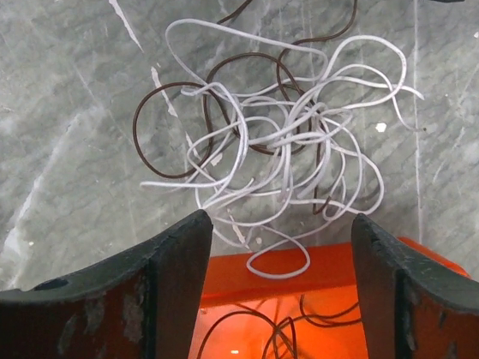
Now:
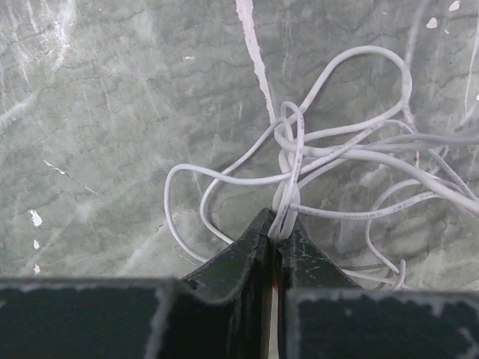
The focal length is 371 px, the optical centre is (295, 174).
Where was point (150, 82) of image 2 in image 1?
[34, 21]
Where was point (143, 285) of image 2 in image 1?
on the gripper
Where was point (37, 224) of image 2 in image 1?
out of view
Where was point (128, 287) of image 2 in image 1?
on the gripper
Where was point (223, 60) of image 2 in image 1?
out of view
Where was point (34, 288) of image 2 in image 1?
on the gripper
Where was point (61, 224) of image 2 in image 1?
out of view
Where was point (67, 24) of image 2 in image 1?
out of view
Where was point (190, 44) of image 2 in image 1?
out of view
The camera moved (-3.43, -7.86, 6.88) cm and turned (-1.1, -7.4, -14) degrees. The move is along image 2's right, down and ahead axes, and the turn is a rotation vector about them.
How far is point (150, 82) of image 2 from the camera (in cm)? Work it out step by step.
Same point in image 1: (34, 21)
Lens distortion: small
With the camera's turn undone = (34, 21) rotated by (1.1, 7.4, 14) degrees = (139, -26)
Shift in y = -26 − 82 = -108 px
Pixels from centre = -26 − 174 = -200 px
Depth = (focal length × move down − pixels from centre × move ahead) ÷ shift = (371 × (-7.86) − (-200) × 6.88) ÷ (-108) = (-2916.06 − (-1376)) ÷ (-108) = -1540.06 ÷ (-108) = 14.3 cm
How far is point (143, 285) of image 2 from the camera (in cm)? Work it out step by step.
Same point in image 1: it moves with the camera, so can't triangulate
Depth ≈ 3.4 cm
